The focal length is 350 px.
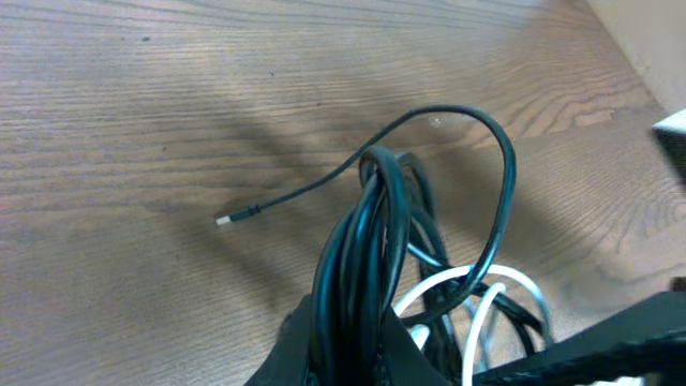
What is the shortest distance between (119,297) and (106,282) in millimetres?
14

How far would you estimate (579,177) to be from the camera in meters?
0.479

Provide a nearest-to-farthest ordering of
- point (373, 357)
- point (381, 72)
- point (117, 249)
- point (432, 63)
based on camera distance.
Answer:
point (373, 357)
point (117, 249)
point (381, 72)
point (432, 63)

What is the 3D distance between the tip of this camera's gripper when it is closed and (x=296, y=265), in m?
0.202

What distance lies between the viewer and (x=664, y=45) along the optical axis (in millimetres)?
641

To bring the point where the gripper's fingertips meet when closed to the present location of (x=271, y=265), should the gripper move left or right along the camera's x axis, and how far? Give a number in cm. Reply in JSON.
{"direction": "left", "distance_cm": 6.0}

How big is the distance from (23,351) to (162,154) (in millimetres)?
156

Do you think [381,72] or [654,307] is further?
[381,72]

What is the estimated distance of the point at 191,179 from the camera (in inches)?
11.35

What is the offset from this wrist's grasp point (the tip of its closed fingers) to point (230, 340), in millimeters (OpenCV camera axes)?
(-83, 74, 158)

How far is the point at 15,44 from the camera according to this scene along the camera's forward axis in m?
0.281

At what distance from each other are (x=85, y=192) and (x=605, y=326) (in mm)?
317

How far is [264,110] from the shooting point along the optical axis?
1.114 feet

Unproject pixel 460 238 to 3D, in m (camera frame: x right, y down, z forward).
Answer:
(0.119, 0.047, 0.364)

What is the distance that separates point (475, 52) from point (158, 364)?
1.741 feet

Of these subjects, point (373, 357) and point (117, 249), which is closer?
point (373, 357)

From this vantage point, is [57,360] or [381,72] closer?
[57,360]

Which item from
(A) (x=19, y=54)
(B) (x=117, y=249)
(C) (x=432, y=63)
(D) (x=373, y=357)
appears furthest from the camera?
(C) (x=432, y=63)

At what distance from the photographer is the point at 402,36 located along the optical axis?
0.462 metres

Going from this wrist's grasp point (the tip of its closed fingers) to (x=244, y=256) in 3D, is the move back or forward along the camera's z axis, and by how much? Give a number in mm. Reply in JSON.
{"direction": "forward", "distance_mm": 184}

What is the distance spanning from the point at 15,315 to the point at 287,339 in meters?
0.250

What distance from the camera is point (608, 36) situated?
2.293 feet

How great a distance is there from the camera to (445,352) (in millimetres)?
136

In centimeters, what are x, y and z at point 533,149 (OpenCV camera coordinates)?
(25.2, -5.9, 46.6)

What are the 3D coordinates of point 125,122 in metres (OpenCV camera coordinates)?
(-0.183, -0.059, 0.287)

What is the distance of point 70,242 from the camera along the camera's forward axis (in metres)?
0.241

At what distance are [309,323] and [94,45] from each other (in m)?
0.352
